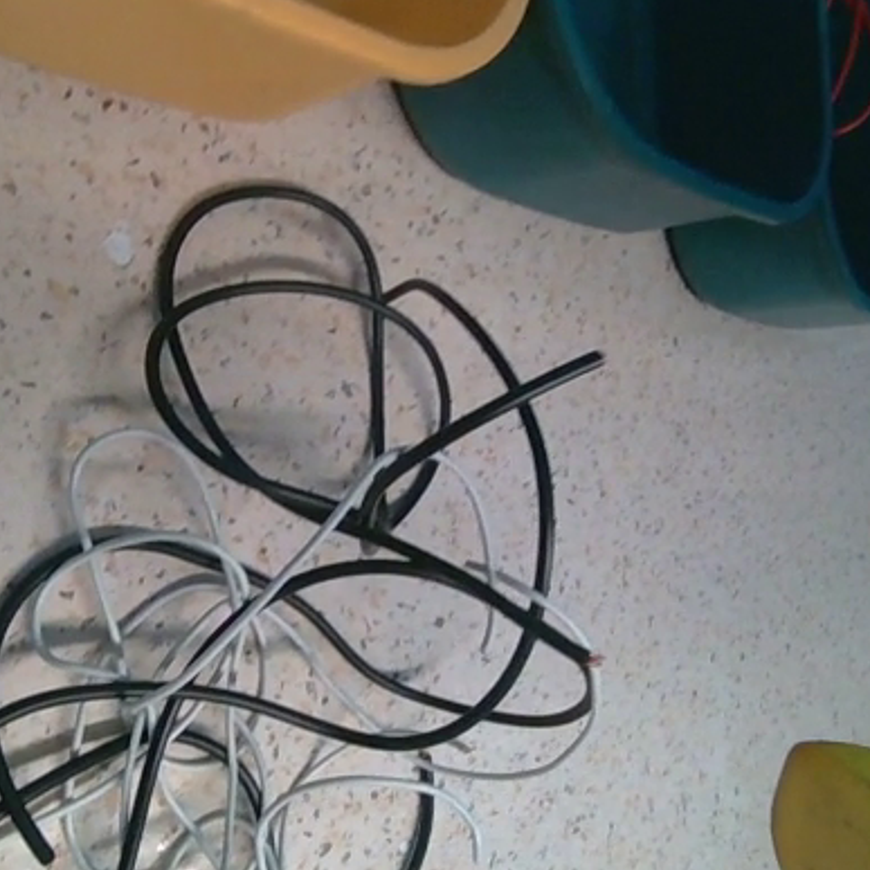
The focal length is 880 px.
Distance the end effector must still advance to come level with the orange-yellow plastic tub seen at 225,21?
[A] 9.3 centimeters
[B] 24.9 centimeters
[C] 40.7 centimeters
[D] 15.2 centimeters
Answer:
[A] 9.3 centimeters
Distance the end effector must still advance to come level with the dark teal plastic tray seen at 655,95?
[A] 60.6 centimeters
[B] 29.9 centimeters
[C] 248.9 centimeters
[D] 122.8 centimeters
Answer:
[B] 29.9 centimeters
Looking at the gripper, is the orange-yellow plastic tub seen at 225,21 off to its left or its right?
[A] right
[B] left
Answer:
[B] left
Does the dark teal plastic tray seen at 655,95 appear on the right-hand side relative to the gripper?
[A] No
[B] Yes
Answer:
[B] Yes
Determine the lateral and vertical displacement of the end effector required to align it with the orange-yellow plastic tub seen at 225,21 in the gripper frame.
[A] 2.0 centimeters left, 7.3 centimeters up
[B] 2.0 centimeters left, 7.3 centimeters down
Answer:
[A] 2.0 centimeters left, 7.3 centimeters up
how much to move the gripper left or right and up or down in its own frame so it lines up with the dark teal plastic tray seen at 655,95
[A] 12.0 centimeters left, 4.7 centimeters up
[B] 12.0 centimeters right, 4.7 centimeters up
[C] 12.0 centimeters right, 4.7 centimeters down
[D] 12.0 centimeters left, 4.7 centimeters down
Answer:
[B] 12.0 centimeters right, 4.7 centimeters up
